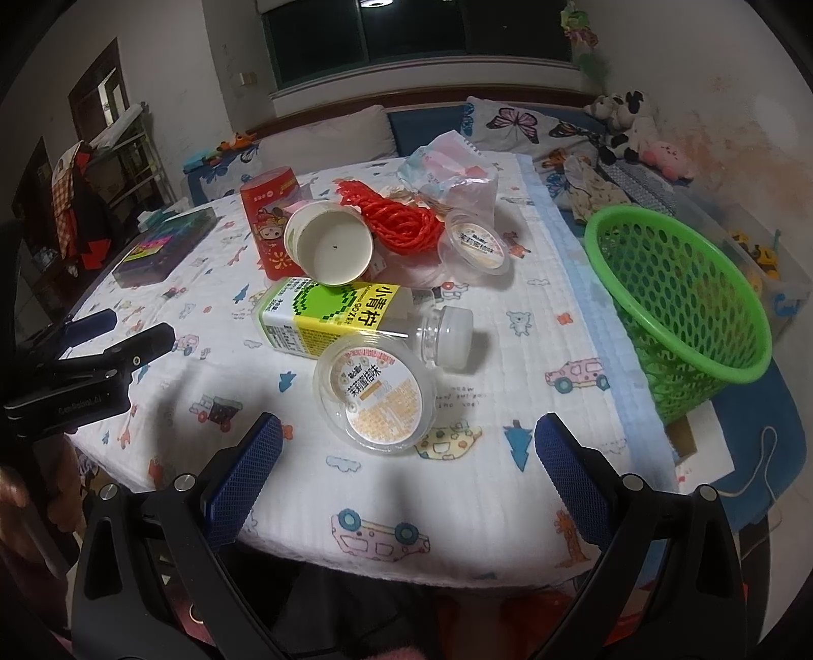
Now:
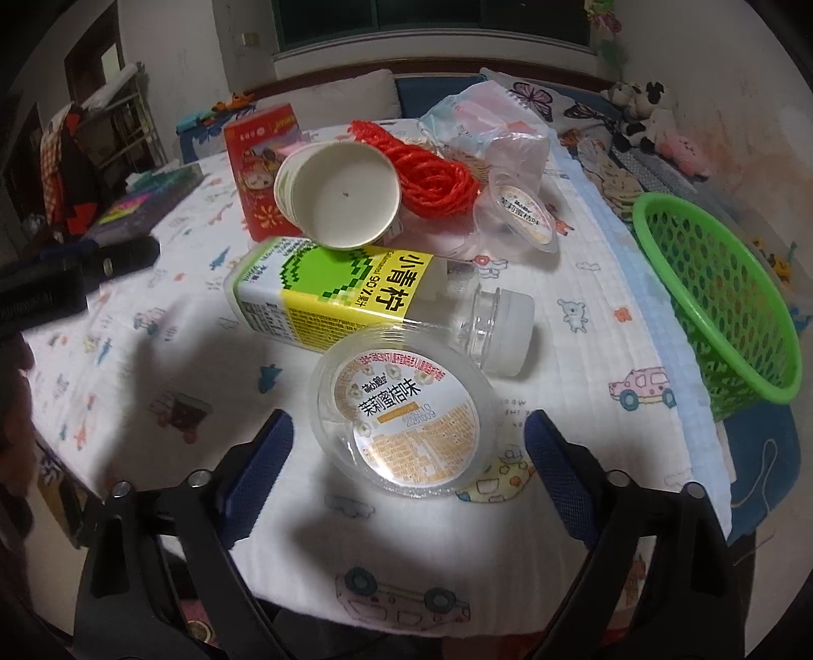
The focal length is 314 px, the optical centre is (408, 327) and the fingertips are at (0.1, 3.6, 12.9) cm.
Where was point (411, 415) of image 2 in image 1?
[378, 390]
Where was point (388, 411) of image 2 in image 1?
[365, 390]
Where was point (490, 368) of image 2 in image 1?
[442, 364]
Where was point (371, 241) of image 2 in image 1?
[356, 279]
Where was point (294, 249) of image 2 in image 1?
[302, 286]
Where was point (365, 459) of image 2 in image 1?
[353, 428]
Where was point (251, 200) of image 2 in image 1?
[265, 247]
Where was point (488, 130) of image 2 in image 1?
[449, 177]
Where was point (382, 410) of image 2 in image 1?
[361, 391]
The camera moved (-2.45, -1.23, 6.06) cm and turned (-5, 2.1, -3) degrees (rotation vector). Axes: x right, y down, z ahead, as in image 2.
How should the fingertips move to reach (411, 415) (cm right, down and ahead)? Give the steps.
Match in image 1: (378, 390)
Lens distortion: small
Without the rotation = (378, 390) rotated by (5, -2.1, 3) degrees = (364, 360)
Parallax in y = 360 - 415 = -55 px
Pixels from centre = 360 - 327 = 33 px
Depth = (focal length * move down - pixels from centre * move ahead) / parallax = (314 * (-1.23) - 33 * 6.06) / (-55) = (-386.22 - 199.98) / (-55) = -586.2 / (-55) = 10.7 cm
Right of the camera = (x - centre x) * depth / focal length = (411 - 408) * 10.7 / 314 = 0.1 cm
Down from the camera = (y - centre y) * depth / focal length = (415 - 327) * 10.7 / 314 = 3.0 cm
From the fingertips = (right, down, depth) - fingertips = (0.1, 3.0, 10.7) - (0.1, 3.6, 12.9) = (0.0, -0.6, -2.2) cm
If I closed now, would that point be between the fingertips? maybe
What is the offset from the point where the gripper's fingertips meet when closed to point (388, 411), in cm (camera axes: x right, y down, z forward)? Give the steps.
Match in image 1: (365, 390)
Lens distortion: small
Without the rotation = (365, 390) rotated by (5, -2.1, 3) degrees = (351, 360)
Parallax in y = 360 - 411 = -51 px
Pixels from centre = 360 - 327 = 33 px
Depth = (focal length * move down - pixels from centre * move ahead) / parallax = (314 * (-1.23) - 33 * 6.06) / (-51) = (-386.22 - 199.98) / (-51) = -586.2 / (-51) = 11.5 cm
Right of the camera = (x - centre x) * depth / focal length = (388 - 408) * 11.5 / 314 = -0.7 cm
Down from the camera = (y - centre y) * depth / focal length = (411 - 327) * 11.5 / 314 = 3.1 cm
From the fingertips = (right, down, depth) - fingertips = (-0.7, 3.1, 11.5) - (0.1, 3.6, 12.9) = (-0.8, -0.5, -1.4) cm
If I closed now, would that point be between the fingertips? yes
